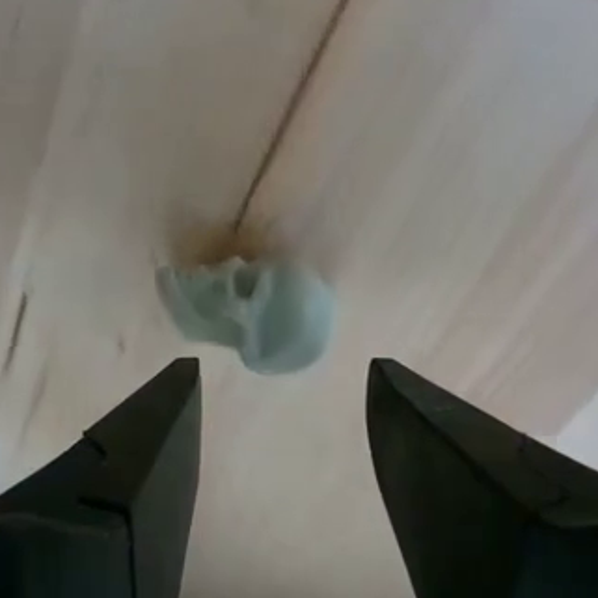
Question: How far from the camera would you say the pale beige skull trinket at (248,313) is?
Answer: Looks like 4 in.

